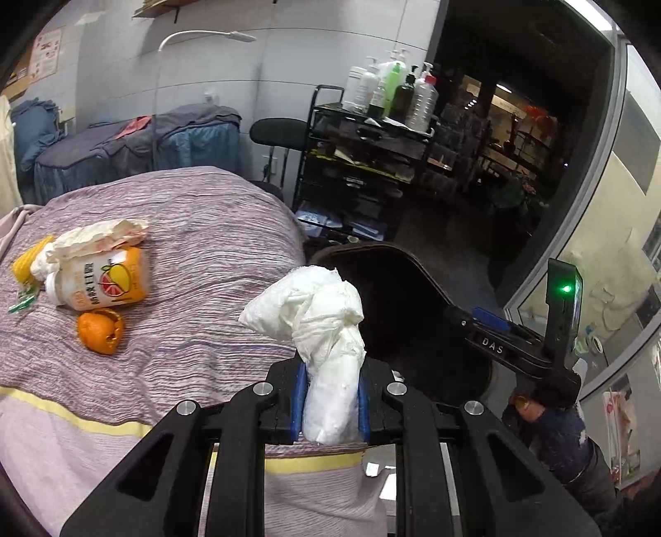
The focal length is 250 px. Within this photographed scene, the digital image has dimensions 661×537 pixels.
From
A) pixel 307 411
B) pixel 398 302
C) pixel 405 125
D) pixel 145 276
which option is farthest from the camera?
pixel 405 125

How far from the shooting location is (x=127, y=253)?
0.201 meters

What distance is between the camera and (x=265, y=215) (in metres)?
0.325

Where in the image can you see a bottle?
(103, 278)

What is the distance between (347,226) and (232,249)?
1.936ft

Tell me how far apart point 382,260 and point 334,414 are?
379 millimetres

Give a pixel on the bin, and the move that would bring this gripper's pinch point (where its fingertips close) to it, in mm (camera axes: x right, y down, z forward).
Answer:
(417, 268), offset (146, -50, 284)

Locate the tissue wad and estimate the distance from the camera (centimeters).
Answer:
[326,331], 9.4 centimeters

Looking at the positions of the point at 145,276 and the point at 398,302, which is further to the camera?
the point at 398,302

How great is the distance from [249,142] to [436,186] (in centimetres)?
219.9

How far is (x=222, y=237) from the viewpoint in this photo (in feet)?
0.870

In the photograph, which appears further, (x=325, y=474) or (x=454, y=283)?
(x=454, y=283)

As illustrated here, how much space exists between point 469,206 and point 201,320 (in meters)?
3.244

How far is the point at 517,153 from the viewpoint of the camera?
2912 mm

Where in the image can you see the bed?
(207,247)

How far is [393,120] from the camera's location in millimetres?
607

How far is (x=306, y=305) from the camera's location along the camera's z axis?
0.103 m

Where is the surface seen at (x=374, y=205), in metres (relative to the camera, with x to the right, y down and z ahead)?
(0.130, -0.222, 0.756)

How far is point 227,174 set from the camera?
389 mm

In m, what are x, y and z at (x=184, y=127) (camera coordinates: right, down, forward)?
(-0.528, -0.536, 0.678)

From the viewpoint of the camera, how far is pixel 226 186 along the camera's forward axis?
35.2cm
